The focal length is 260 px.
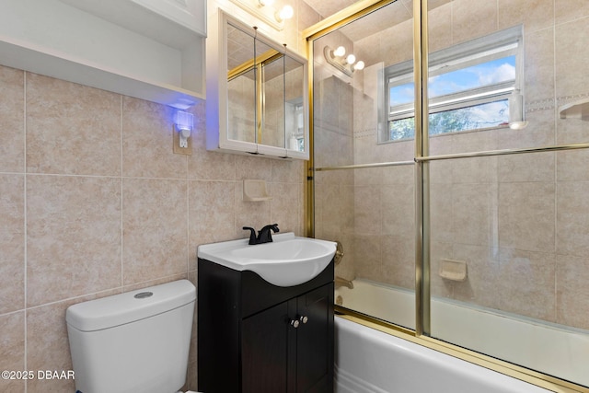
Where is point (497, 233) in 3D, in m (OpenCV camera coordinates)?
(1.17, 0.21, 1.52)

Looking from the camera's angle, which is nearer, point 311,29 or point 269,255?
point 269,255

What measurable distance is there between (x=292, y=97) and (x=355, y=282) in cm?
132

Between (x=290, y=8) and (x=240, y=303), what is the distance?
1620 mm

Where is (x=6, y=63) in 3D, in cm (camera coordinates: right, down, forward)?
(-82, -38, 76)

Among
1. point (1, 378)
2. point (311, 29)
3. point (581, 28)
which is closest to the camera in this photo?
point (1, 378)

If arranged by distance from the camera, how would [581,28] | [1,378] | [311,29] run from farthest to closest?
[311,29] > [581,28] > [1,378]

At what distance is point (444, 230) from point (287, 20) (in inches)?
64.6

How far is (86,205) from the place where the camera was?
36.5 inches

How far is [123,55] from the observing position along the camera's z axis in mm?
1002

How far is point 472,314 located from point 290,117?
62.2 inches

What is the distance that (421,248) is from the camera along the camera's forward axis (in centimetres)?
146

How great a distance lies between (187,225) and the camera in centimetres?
119

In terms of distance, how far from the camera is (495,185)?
152 centimetres

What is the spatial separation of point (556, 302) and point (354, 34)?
1.97m

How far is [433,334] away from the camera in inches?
54.2

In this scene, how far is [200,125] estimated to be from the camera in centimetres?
124

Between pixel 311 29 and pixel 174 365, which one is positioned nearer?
pixel 174 365

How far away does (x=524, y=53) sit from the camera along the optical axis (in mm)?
1450

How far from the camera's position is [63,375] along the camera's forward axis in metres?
0.88

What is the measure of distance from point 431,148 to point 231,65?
1131mm

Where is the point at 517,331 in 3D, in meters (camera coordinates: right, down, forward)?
(1.23, 0.75, 1.46)

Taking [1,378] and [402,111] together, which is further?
[402,111]
